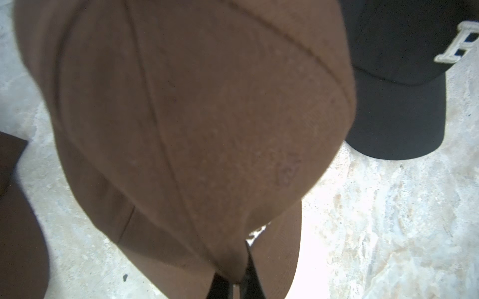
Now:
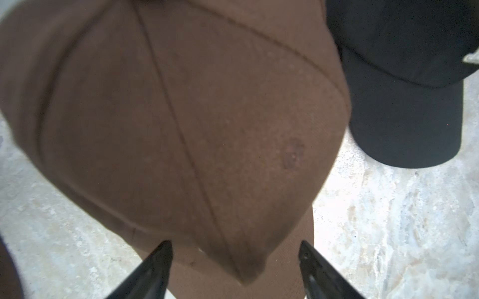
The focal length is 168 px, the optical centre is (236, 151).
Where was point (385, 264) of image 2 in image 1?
[370, 250]
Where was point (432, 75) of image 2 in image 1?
[407, 74]
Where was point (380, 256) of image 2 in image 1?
[365, 242]
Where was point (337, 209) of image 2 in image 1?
[324, 197]
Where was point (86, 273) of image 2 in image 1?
[100, 244]
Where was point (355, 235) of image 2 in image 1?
[341, 222]
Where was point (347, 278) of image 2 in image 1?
[333, 261]
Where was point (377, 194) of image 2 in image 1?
[362, 184]
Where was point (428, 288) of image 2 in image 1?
[413, 275]
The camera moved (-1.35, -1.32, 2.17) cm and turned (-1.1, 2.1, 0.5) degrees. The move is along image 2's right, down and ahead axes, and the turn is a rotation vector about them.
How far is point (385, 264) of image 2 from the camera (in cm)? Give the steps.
In image 1: (370, 250)
Lens distortion: small, but non-square pixels can throw off triangulation
Depth: about 19.2 cm
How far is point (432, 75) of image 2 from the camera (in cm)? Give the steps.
In image 1: (407, 74)
Lens distortion: small
Corrected for the turn = (407, 74) rotated by (1.1, -2.1, -0.5) degrees = (396, 71)
Shift in x = 396 - 432 = -36 px
Pixels from centre = 396 - 236 = 160 px
Depth = (focal length * move right - pixels from centre * move ahead) / shift = (168 * (-1.35) - 160 * 2.17) / (-36) = (-226.8 - 347.2) / (-36) = -574 / (-36) = 15.9 cm
